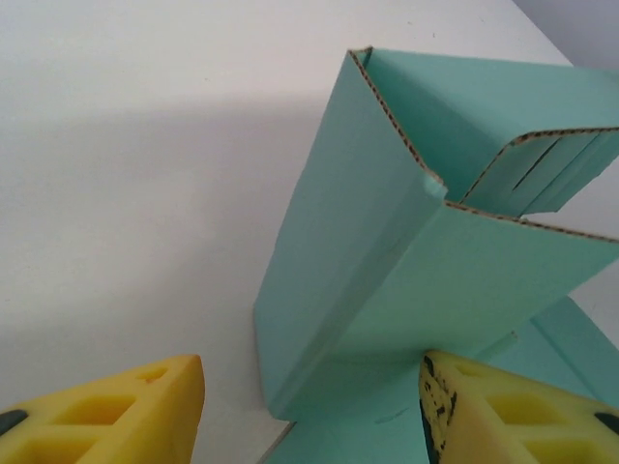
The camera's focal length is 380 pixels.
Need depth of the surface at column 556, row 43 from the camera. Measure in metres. 0.539
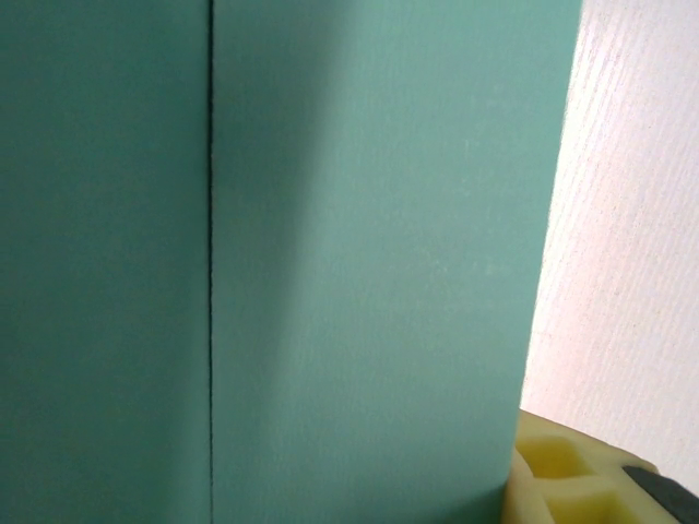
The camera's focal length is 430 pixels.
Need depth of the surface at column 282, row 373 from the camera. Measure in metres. 0.060
